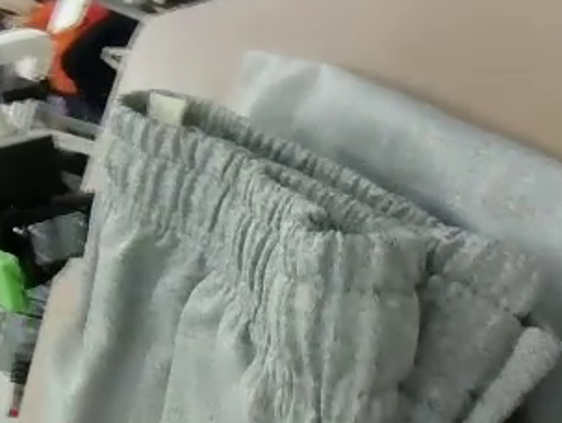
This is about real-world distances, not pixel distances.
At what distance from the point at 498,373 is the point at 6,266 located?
216 millimetres

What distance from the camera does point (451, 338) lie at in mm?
133

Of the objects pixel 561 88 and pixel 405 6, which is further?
pixel 405 6

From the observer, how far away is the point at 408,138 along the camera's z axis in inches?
9.08

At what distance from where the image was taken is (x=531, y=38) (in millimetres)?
197

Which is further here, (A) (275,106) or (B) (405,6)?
(A) (275,106)

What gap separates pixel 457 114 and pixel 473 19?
0.119 ft

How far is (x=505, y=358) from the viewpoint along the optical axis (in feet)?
0.421

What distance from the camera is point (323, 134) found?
0.276 metres

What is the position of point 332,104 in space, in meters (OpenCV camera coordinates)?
(0.021, -0.044, 0.276)

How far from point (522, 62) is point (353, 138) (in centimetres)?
7.9

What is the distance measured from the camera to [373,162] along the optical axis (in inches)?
9.59

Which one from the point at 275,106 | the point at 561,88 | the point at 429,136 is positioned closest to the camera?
the point at 561,88

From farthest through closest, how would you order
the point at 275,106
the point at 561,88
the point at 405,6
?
the point at 275,106, the point at 405,6, the point at 561,88

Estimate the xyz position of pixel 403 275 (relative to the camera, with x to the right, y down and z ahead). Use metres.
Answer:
(0.025, 0.013, 0.134)

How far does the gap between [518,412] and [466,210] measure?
0.064m

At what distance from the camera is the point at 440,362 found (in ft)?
0.436

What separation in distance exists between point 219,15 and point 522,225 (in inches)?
14.24

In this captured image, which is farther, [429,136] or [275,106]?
[275,106]

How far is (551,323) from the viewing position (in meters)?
0.161

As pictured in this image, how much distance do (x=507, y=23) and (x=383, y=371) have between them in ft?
0.441

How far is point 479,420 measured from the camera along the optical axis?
125 mm

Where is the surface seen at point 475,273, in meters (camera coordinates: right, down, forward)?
(0.040, 0.012, 0.134)
